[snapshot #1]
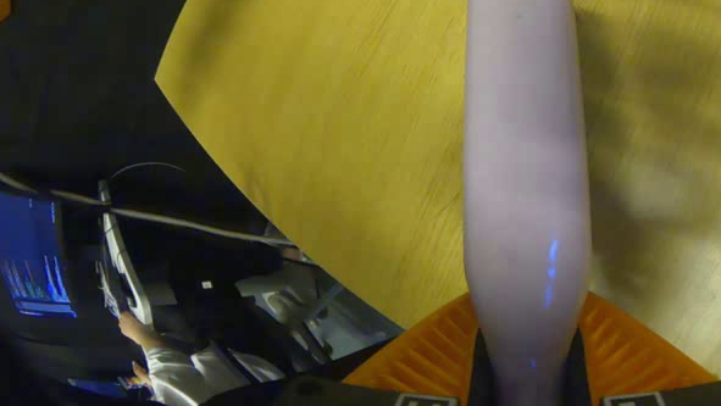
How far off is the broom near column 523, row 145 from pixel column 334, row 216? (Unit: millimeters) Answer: 210
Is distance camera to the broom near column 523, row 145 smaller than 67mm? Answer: no
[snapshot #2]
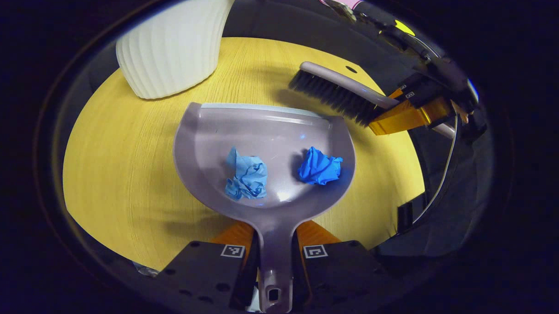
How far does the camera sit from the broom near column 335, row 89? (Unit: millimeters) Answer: 159
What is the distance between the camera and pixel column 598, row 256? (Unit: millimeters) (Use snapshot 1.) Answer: 168
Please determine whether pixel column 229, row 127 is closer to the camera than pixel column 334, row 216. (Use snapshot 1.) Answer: no
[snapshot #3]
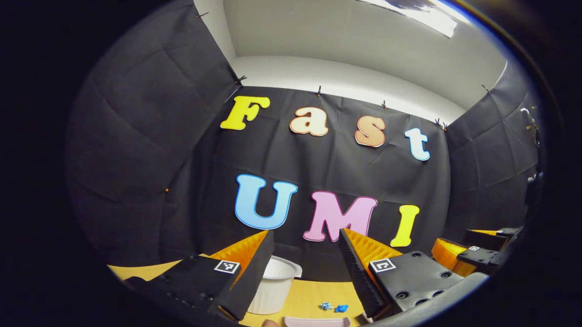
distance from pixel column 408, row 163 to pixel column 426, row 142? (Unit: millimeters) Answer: 236
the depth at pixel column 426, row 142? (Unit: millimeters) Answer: 672
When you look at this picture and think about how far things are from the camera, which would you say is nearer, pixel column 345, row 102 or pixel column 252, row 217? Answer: pixel column 252, row 217
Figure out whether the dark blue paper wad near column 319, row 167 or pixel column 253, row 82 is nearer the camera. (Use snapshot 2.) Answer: dark blue paper wad near column 319, row 167
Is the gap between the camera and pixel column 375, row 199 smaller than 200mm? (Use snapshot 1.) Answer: no
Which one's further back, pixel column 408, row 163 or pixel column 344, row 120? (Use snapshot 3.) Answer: pixel column 344, row 120
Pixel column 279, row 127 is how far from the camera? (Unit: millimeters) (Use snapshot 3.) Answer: 829
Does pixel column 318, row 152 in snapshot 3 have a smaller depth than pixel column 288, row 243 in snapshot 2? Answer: no
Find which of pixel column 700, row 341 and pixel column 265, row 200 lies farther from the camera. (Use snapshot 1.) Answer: pixel column 265, row 200
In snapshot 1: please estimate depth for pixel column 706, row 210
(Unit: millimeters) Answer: 128
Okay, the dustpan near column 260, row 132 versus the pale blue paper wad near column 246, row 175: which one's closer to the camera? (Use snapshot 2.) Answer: pale blue paper wad
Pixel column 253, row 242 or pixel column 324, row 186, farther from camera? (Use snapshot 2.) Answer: pixel column 324, row 186
